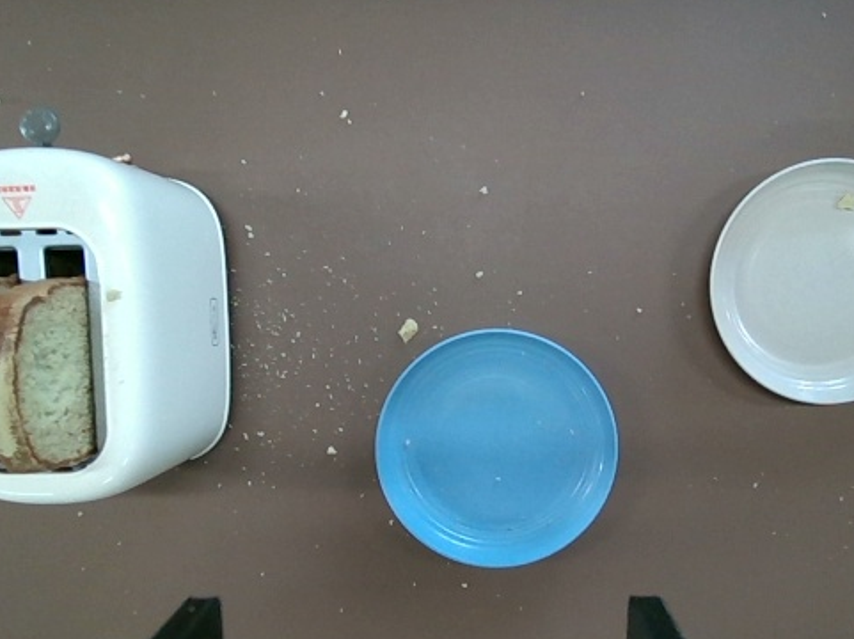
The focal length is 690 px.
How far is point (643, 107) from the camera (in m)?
0.566
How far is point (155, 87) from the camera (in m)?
0.565
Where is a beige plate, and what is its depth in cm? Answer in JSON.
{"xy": [831, 281], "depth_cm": 57.0}
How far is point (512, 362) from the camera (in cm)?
57.1
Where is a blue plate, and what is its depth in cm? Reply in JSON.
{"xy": [496, 446], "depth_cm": 58.2}
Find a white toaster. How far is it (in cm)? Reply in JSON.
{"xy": [164, 327], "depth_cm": 44.8}
